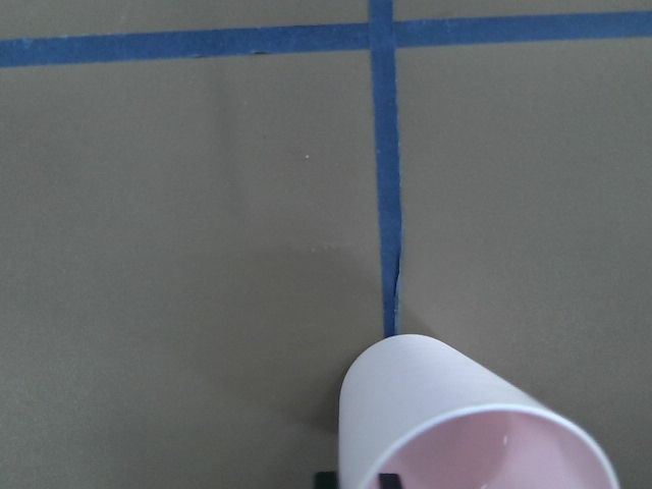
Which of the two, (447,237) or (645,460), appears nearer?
(447,237)

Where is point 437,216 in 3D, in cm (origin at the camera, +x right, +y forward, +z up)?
(4.7, 20.1, 1.3)

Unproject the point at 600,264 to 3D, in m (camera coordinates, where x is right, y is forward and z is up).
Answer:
(0.121, 0.209, -0.008)

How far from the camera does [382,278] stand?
203 mm

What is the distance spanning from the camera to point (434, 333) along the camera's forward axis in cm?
20.9

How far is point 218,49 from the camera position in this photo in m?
0.18

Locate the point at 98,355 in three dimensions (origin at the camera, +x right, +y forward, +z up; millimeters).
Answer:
(-96, 200, -46)

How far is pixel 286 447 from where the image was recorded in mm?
212

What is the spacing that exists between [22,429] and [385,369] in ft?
0.52

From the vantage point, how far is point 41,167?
0.19m

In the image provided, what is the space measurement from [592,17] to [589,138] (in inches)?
1.89

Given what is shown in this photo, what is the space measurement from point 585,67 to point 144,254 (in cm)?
19.8

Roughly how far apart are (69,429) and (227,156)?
0.447 feet

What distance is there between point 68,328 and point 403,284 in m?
0.14

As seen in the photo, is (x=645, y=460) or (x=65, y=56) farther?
(x=645, y=460)

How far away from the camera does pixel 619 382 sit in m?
0.22

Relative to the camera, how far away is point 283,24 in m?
0.18

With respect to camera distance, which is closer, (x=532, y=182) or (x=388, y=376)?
(x=388, y=376)

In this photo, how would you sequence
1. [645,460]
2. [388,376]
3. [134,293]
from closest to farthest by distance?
[388,376], [134,293], [645,460]

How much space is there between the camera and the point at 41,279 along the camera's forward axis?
19.4 cm

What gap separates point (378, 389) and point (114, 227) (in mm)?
123

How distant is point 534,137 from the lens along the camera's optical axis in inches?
7.80

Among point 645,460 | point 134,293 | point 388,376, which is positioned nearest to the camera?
point 388,376
